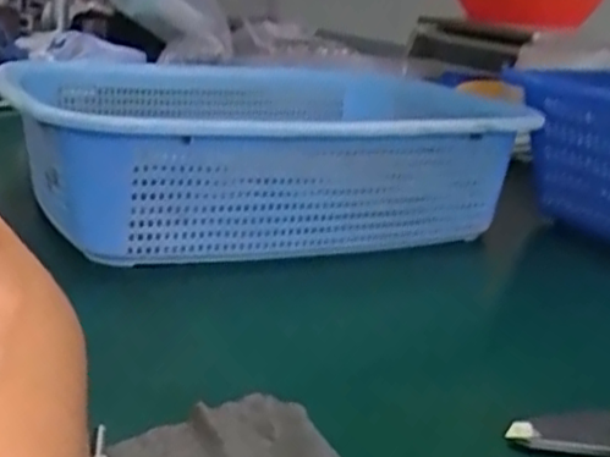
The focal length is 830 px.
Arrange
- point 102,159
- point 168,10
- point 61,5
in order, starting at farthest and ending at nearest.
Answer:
point 61,5, point 168,10, point 102,159

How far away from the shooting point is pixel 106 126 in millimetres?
417

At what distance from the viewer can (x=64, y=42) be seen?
1000 millimetres

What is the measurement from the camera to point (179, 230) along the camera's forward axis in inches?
18.13

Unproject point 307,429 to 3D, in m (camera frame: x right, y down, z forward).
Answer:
(0.001, 0.074, 0.308)

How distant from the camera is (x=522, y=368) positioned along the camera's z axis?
1.684ft

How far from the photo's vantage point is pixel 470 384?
515 millimetres

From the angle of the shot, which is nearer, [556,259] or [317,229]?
[317,229]

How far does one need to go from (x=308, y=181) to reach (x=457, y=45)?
53.3 cm

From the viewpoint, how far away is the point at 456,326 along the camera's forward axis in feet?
1.784

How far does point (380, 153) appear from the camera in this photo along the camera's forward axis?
488 millimetres

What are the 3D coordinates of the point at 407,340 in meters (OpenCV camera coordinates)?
(0.067, 0.073, 0.549)

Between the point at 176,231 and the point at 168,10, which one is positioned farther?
the point at 168,10

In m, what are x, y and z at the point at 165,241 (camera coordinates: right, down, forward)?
(-0.077, 0.007, 0.460)

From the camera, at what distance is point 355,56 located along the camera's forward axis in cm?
104.7

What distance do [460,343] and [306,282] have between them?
11.2 centimetres

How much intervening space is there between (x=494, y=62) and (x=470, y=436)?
470 millimetres

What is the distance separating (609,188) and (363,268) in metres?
0.167

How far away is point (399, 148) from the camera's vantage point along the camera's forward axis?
48.6 cm

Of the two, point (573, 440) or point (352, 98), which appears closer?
point (573, 440)

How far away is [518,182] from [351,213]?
19.5 centimetres

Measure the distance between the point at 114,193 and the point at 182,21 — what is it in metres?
0.748

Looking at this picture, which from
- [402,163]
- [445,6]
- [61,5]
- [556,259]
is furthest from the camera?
[61,5]
